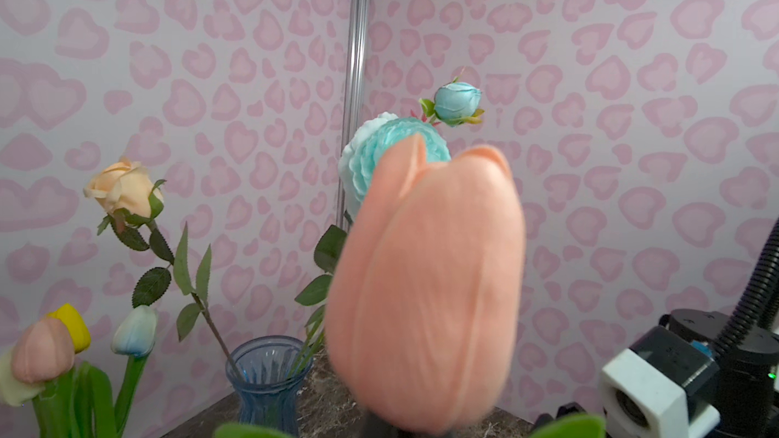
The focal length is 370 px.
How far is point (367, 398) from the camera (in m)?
0.07
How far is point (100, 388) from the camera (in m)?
0.31
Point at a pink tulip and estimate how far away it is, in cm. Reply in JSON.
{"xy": [41, 358], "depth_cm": 27.1}
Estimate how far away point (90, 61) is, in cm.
50.9
